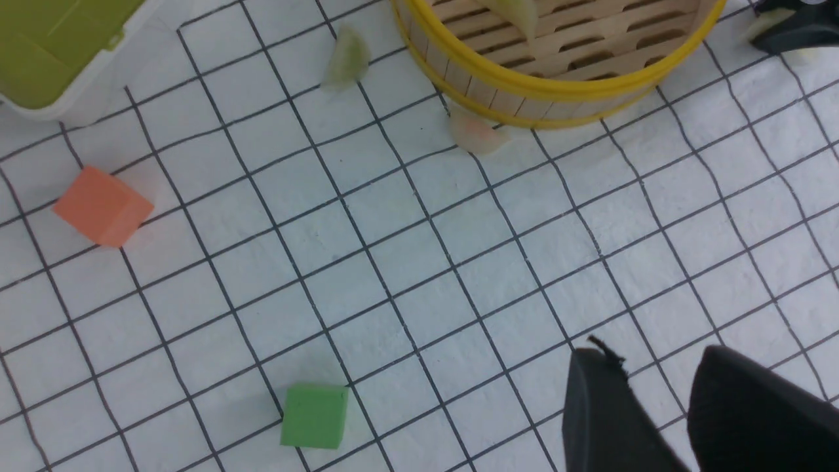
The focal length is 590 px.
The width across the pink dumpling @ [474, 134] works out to 2.5cm.
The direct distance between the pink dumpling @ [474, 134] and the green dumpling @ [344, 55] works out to 10.8cm.
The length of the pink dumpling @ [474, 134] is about 4.1cm.
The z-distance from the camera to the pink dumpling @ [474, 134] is 41.4cm.
